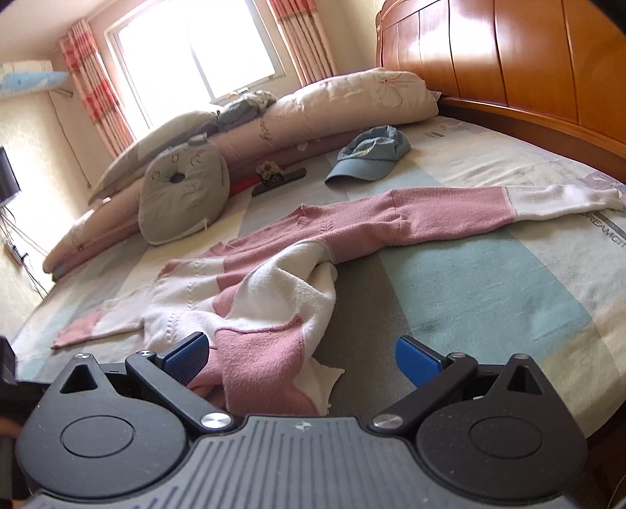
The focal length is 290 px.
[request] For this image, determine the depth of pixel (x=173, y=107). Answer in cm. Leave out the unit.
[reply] 229.0
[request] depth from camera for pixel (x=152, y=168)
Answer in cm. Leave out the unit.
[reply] 82.0
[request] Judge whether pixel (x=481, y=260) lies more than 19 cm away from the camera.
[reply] yes
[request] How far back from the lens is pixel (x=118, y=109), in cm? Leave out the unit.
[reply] 198.4
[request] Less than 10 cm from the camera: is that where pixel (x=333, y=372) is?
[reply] no
